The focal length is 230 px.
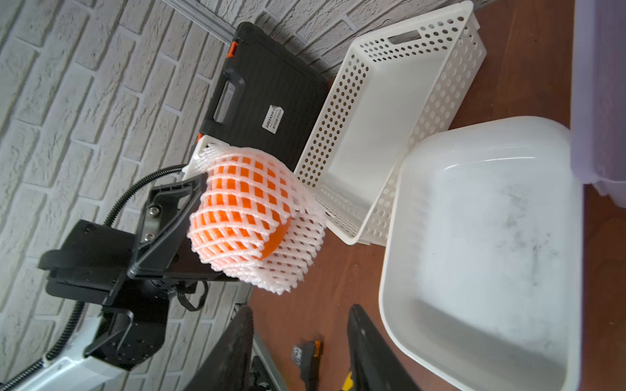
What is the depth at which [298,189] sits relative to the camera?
0.156 metres

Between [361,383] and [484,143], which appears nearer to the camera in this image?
[361,383]

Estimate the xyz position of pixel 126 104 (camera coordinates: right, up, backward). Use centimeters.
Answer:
(-46.2, 21.2, -54.0)

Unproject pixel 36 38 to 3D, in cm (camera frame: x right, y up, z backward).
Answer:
(-58.5, 31.1, -44.5)

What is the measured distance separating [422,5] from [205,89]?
1.813 ft

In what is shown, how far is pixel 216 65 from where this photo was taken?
645 millimetres

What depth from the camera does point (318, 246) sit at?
6.46 inches

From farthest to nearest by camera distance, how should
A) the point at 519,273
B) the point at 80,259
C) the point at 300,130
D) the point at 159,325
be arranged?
the point at 300,130, the point at 519,273, the point at 159,325, the point at 80,259

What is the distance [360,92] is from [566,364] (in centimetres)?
48.5

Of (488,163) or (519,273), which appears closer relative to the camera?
(519,273)

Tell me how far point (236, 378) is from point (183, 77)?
714 mm

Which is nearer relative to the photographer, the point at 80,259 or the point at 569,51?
the point at 80,259

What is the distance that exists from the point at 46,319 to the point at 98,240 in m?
0.563

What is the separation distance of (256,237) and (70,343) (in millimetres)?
272

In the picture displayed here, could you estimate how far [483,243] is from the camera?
0.915 feet

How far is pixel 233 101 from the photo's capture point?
55.6 centimetres

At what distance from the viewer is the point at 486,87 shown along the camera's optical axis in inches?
12.86

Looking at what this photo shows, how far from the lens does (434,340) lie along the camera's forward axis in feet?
0.949

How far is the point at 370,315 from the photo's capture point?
0.372 metres

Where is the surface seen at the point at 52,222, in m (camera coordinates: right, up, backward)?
(-0.593, -0.056, -0.493)

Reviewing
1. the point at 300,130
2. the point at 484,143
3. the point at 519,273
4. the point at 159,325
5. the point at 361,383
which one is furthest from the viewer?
the point at 300,130

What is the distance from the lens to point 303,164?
1.748 feet

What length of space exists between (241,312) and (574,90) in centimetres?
37.4
